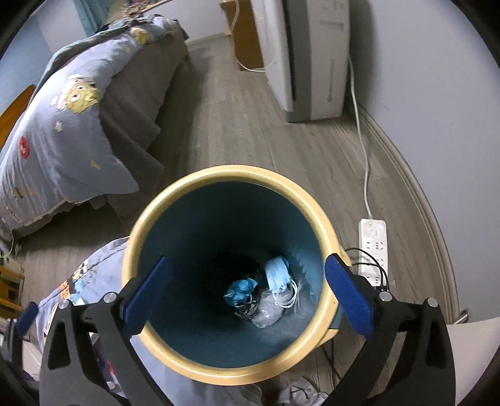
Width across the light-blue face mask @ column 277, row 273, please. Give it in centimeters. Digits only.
4.9
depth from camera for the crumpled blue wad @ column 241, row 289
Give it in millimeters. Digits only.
352
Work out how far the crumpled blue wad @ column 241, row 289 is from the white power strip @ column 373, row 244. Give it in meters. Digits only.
0.323
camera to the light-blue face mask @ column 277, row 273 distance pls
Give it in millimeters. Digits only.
380
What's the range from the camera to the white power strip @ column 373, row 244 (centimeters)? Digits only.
38.0
